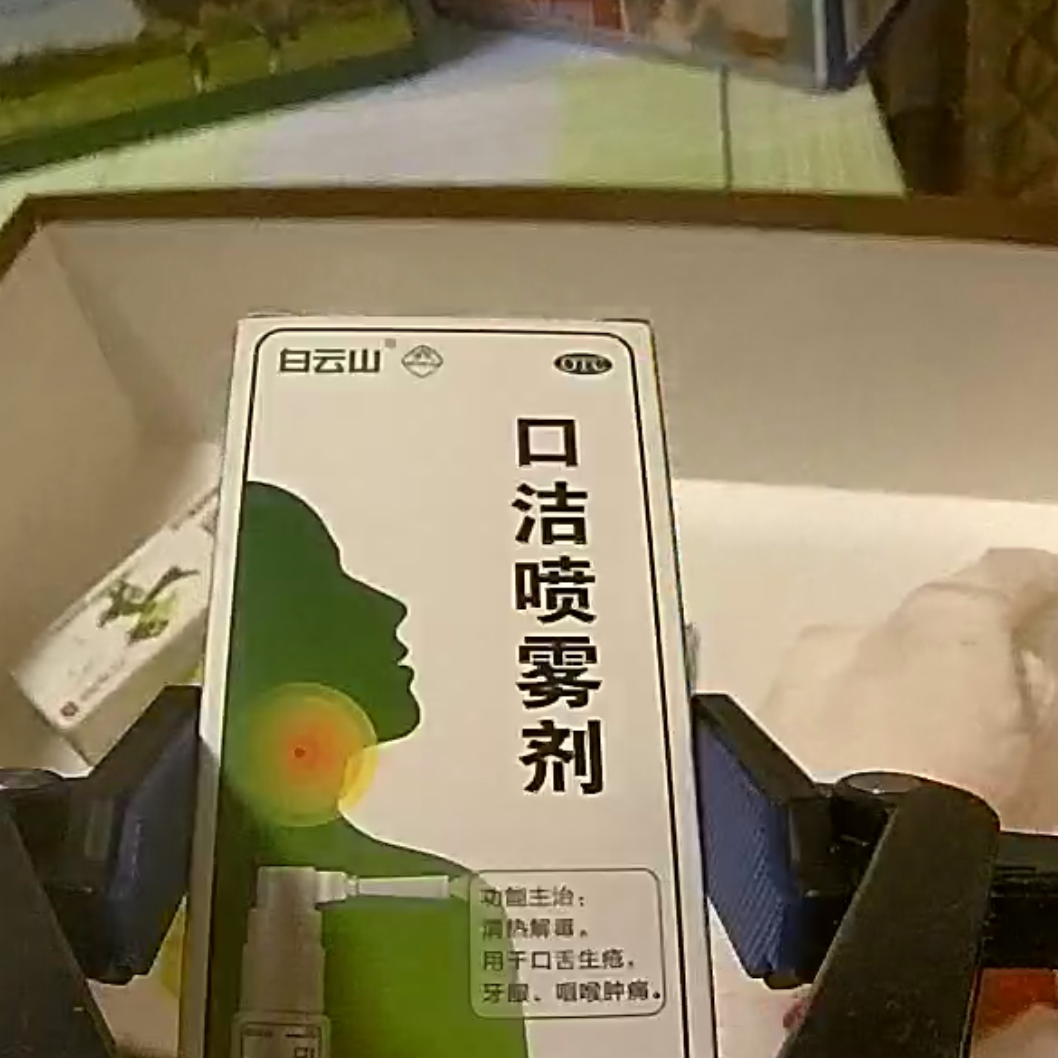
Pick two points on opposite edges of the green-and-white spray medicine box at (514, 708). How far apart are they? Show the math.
True size ≈ 4.9 cm
Edges: (206, 705), (688, 710)
Apparent size = √((688 − 206)² + (710 − 705)²) = 482 px
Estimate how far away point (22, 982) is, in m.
0.069
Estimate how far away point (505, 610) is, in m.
0.141
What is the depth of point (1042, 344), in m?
0.352
